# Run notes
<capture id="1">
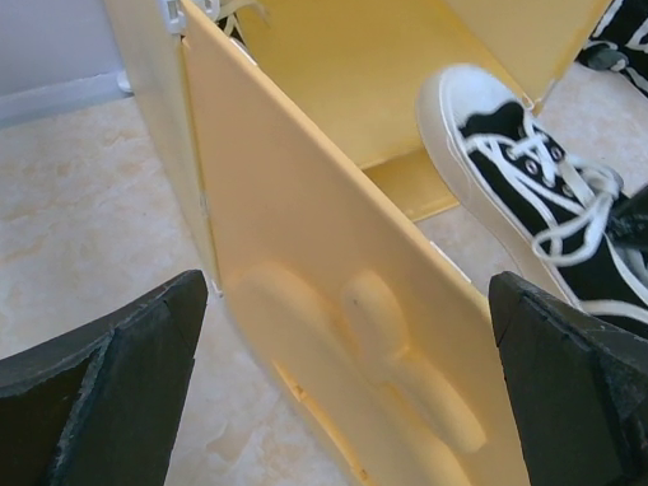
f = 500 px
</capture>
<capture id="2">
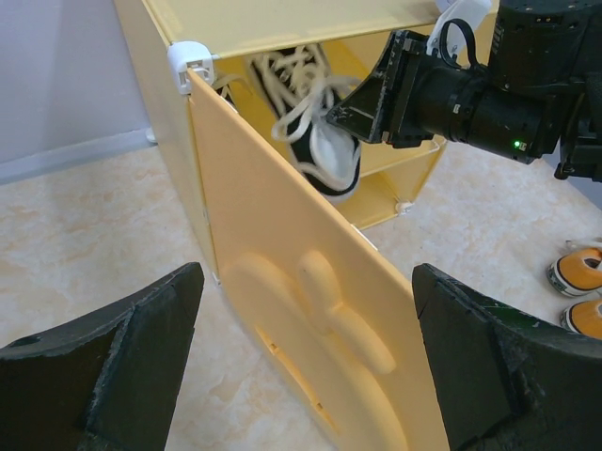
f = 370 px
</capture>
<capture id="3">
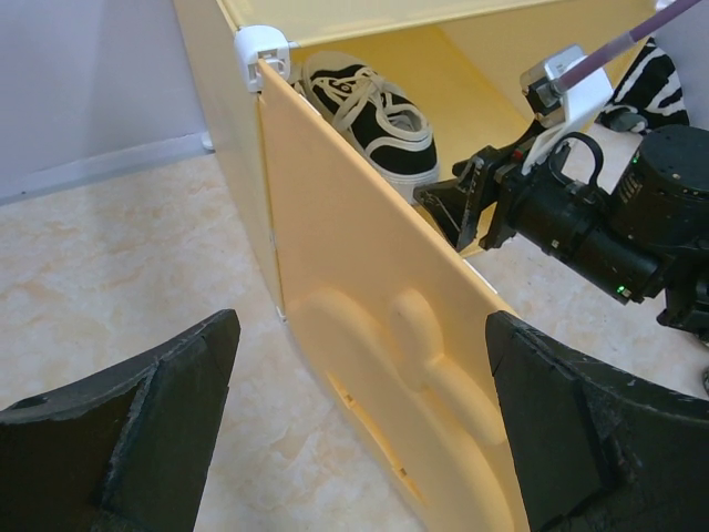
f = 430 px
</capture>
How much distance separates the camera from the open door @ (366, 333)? 27.8 cm.
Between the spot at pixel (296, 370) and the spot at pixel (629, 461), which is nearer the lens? The spot at pixel (629, 461).
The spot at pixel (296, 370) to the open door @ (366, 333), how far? 25.6 cm.
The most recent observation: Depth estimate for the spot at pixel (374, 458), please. 45.7 cm.
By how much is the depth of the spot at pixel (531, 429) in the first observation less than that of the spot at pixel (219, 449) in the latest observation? 34.2 cm.
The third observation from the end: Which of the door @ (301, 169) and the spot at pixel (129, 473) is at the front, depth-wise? The spot at pixel (129, 473).
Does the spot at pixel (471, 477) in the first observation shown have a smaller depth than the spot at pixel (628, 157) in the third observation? Yep.
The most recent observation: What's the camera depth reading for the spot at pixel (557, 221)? 30.6 cm.
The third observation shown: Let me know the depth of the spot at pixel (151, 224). 59.9 cm.
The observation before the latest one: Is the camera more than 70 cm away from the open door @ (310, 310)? Nope.
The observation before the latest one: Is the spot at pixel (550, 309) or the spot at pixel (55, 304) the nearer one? The spot at pixel (55, 304).
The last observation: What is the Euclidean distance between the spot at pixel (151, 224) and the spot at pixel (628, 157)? 79.3 cm.
